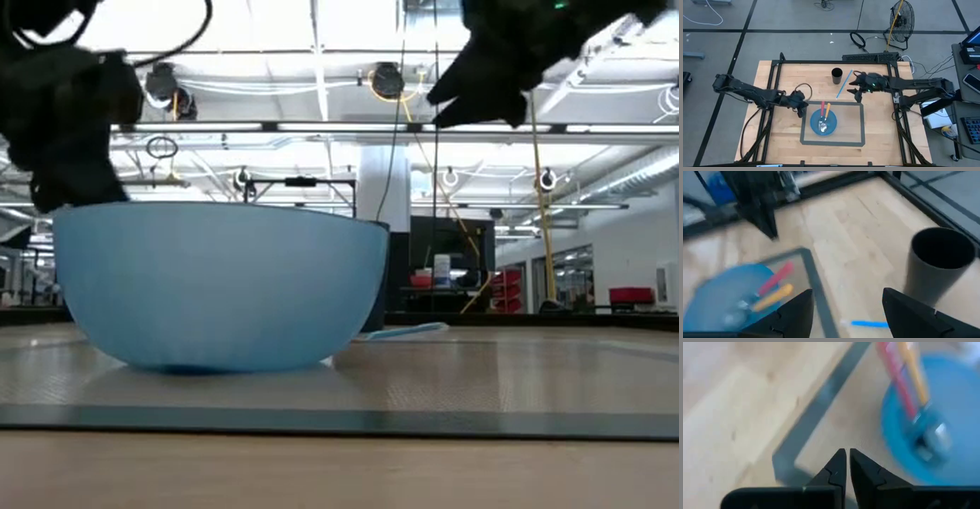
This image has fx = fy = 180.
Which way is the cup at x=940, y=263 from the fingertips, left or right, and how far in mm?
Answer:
right by 163
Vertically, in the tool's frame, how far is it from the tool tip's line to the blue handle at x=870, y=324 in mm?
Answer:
down by 147
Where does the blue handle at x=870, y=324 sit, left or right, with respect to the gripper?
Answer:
right
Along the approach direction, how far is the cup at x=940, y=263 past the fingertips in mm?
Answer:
168
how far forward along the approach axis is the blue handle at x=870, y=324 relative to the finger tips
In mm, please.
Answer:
154
